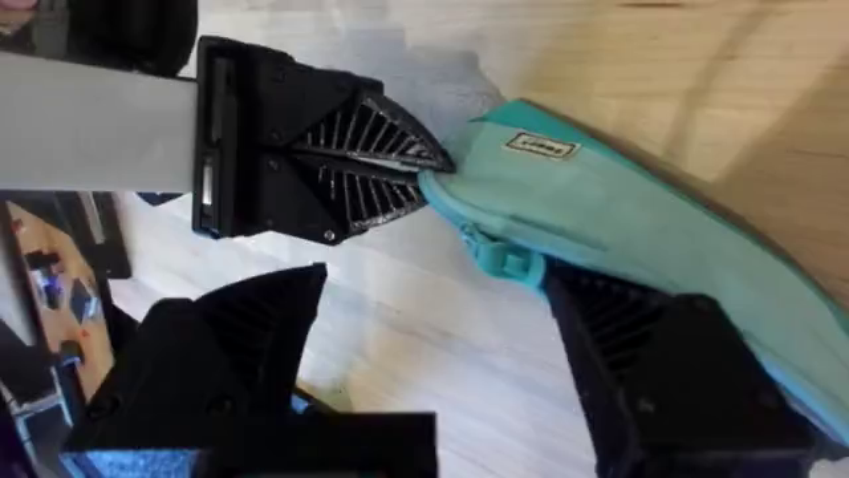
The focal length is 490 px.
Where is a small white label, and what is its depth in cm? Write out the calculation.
Position in the image: (537, 146)
Opposite edges: (511, 139), (573, 152)
Size in pixels = √((573 - 511)² + (152 - 139)²) = 63 px
Physical size ≈ 3.2 cm
Depth = focal length · physical size / size in pixels = 490 · 3.2 / 63 = 24.9 cm
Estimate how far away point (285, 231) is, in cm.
25.5
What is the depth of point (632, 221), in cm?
21.4
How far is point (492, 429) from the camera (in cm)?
37.7
